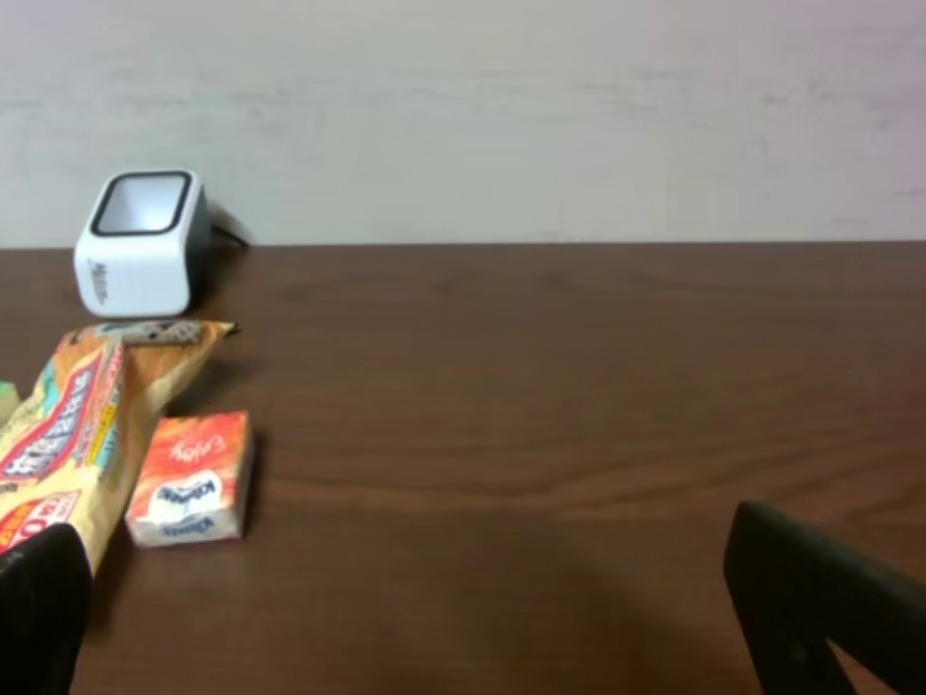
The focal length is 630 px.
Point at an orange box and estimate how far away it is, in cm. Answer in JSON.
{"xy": [188, 504], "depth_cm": 29.3}
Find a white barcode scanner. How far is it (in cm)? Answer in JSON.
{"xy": [139, 251], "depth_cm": 47.9}
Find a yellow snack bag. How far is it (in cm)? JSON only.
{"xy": [54, 473], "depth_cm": 29.6}
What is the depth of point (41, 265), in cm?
60.5
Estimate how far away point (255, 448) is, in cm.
36.5
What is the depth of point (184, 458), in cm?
31.9
